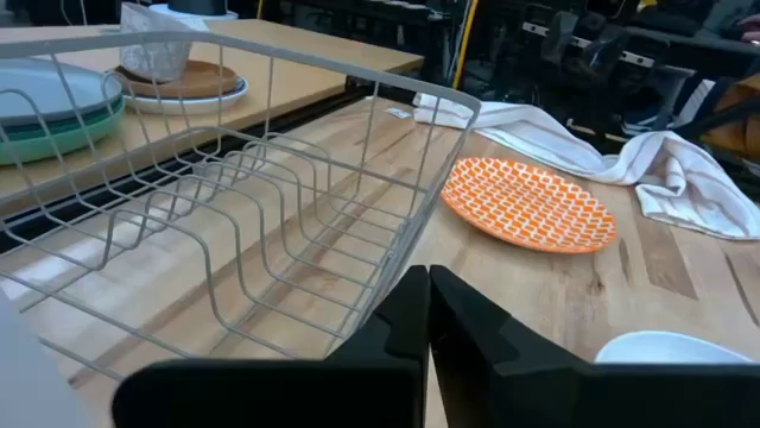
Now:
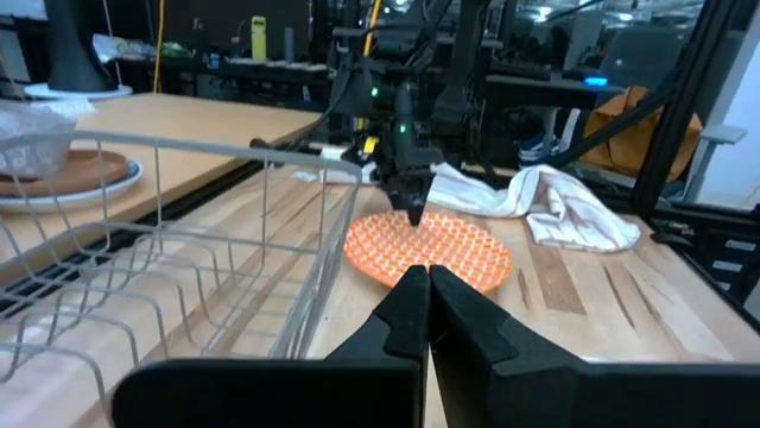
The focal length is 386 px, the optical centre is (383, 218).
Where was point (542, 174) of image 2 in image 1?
[666, 140]
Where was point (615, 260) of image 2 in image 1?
[741, 250]
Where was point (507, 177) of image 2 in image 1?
[619, 142]
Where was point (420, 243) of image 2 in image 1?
[515, 193]
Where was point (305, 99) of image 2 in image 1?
[399, 42]
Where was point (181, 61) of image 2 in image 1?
out of view
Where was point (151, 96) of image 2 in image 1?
[256, 22]
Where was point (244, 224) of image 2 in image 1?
[339, 148]
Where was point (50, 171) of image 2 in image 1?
[173, 77]
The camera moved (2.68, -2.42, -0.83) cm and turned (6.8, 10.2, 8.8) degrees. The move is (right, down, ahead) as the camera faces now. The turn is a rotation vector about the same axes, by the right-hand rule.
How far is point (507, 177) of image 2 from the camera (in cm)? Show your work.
In image 1: (619, 142)
Lens distortion: small
Corrected for the turn = (619, 142) rotated by (-6.8, -10.2, -8.8) degrees = (521, 166)
Disparity in x = 521 − 507 = 14 px
Pixels from centre = 521 − 383 = 138 px
Depth = (focal length × move right − pixels from centre × move ahead) ÷ disparity = (386 × 2.68 − 138 × (-0.83)) ÷ 14 = (1034.48 − (-114.54)) ÷ 14 = 1149.02 ÷ 14 = 82.1 cm
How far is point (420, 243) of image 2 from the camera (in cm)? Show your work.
In image 1: (515, 193)
Lens distortion: small
Corrected for the turn = (515, 193) rotated by (-6.8, -10.2, -8.8) degrees = (440, 225)
Disparity in x = 440 − 420 = 20 px
Pixels from centre = 440 − 383 = 57 px
Depth = (focal length × move right − pixels from centre × move ahead) ÷ disparity = (386 × 2.68 − 57 × (-0.83)) ÷ 20 = (1034.48 − (-47.31)) ÷ 20 = 1081.79 ÷ 20 = 54.1 cm
